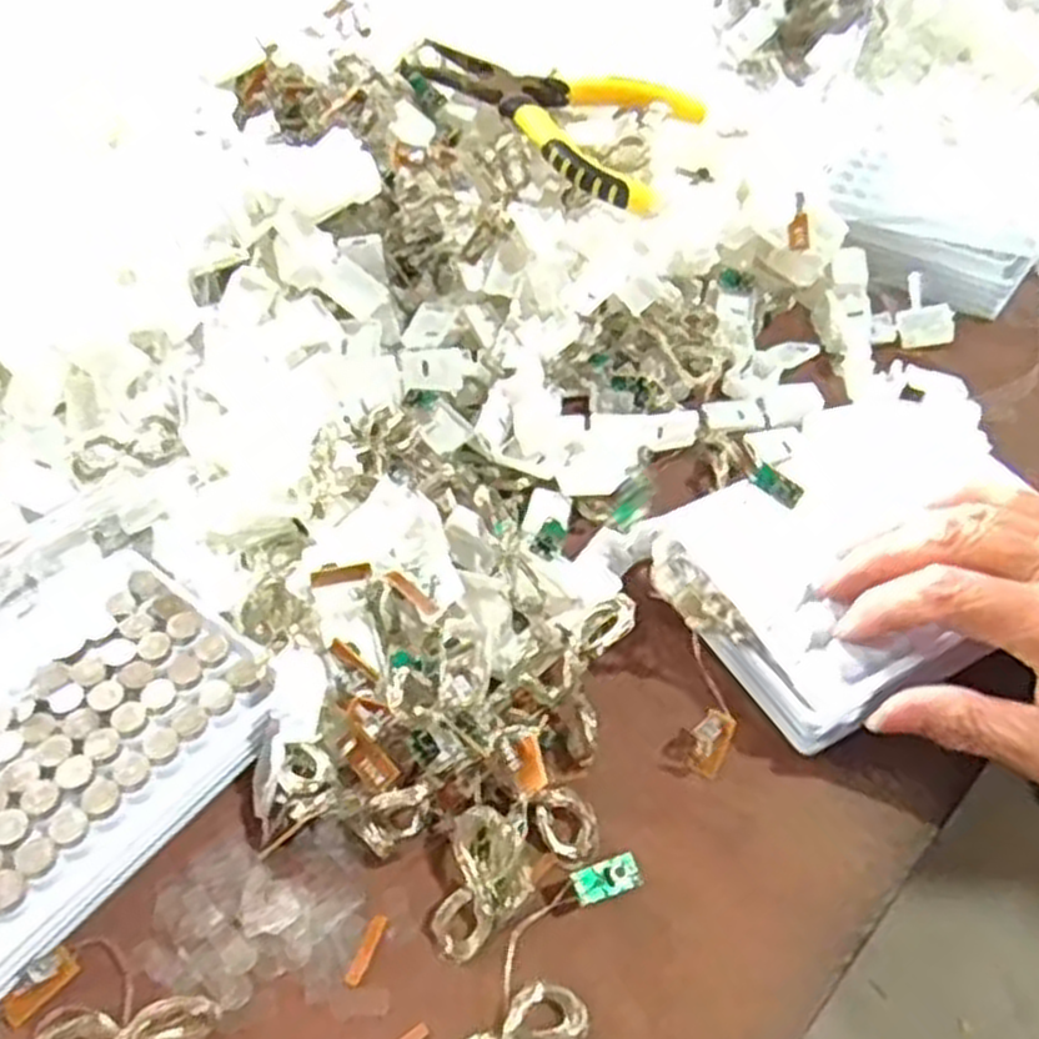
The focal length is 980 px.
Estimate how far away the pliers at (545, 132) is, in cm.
52.1
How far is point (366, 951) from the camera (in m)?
0.296
